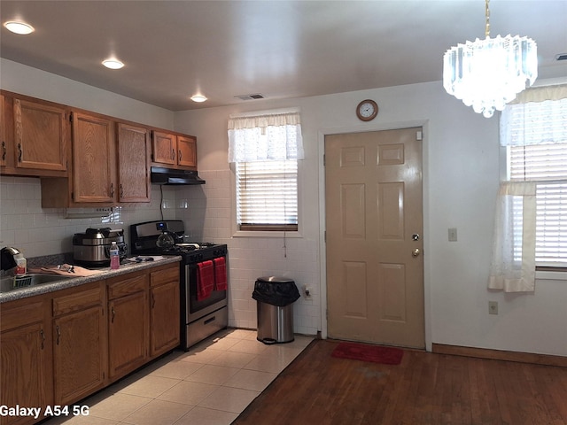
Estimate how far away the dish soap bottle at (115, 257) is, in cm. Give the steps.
Edges: (114, 241), (115, 269)
Physical size ≈ 22.3 cm
Size in the image = √((115 − 114)² + (269 − 241)²) = 28 px
Focal length ≈ 410 px
Depth = focal length × physical size ÷ size in the image = 410 × 22.3 ÷ 28 = 326.5 cm
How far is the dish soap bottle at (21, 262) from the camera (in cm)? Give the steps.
Edges: (21, 252), (20, 275)
Physical size ≈ 16.0 cm
Size in the image = √((21 − 20)² + (275 − 252)²) = 23 px
Depth = focal length × physical size ÷ size in the image = 410 × 16.0 ÷ 23 = 285.2 cm
